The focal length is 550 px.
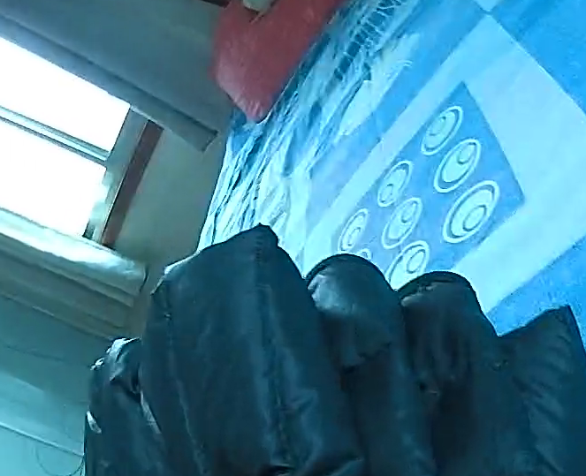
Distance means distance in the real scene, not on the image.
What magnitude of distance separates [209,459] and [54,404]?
2.395m

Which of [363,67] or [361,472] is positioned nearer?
[361,472]

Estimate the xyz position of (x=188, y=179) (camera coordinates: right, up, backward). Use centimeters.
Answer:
(-39.0, 22.4, -201.6)

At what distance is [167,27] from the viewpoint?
1581mm

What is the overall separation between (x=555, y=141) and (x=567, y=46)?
2.51 inches

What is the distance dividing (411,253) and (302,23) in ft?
3.293

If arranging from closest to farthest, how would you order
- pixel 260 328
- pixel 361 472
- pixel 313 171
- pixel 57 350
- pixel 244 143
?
pixel 361 472
pixel 260 328
pixel 313 171
pixel 244 143
pixel 57 350

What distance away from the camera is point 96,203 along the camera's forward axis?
7.535ft

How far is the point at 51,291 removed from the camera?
2345 mm

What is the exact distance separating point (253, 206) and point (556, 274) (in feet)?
2.214

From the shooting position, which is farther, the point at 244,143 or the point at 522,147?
the point at 244,143

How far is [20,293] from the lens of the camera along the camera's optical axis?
2.368 m

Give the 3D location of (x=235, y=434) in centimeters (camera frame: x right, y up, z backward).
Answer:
(-1.3, -4.0, -11.0)

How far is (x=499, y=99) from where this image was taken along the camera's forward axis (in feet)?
0.891

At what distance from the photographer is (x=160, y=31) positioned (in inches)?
62.45

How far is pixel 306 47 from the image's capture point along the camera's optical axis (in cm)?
115.8

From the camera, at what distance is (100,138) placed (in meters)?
2.117

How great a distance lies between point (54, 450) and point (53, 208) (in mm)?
1023

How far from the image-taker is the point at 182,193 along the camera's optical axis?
2.059m

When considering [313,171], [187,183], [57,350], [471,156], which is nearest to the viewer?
[471,156]

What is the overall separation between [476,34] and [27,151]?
2227 millimetres

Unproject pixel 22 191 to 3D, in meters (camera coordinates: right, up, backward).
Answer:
(-1.229, 0.266, -2.265)

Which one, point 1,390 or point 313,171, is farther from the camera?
point 1,390
